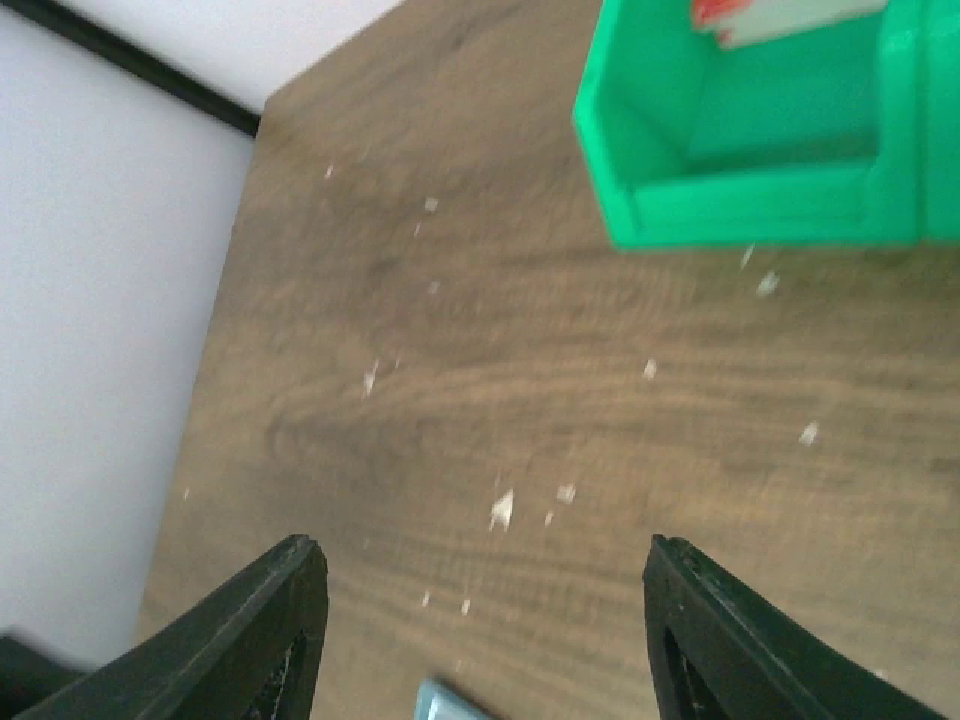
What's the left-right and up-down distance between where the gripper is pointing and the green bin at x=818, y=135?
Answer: right 5.6 inches, up 2.1 inches
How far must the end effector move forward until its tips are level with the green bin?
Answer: 7.8 inches
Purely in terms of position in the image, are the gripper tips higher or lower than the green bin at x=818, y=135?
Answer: lower
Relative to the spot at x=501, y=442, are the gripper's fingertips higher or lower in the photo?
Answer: lower
